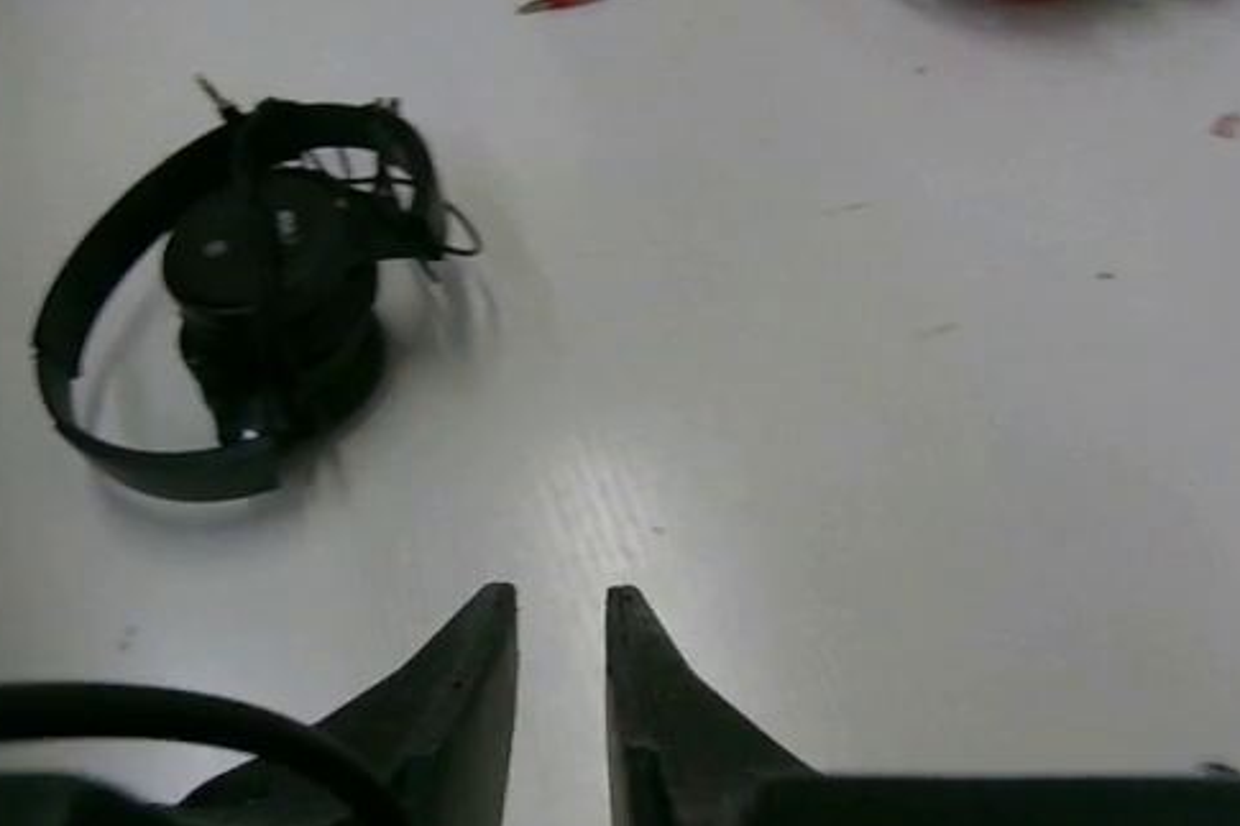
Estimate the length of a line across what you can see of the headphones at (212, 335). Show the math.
Actual size ≈ 16.0 cm
Edge pixels: (108, 471), (392, 102)
Apparent size = √((392 − 108)² + (471 − 102)²) = 466 px
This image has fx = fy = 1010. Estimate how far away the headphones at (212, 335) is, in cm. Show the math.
Distance from the camera = focal length × actual size ÷ apparent size = 1010 × 16.0 ÷ 466 = 34.7 cm
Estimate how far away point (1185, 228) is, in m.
0.366
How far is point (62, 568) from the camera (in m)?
0.346
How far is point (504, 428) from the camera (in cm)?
35.4
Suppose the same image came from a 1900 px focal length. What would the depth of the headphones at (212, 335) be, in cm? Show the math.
Distance from the camera = focal length × actual size ÷ apparent size = 1900 × 16.0 ÷ 466 = 65.2 cm
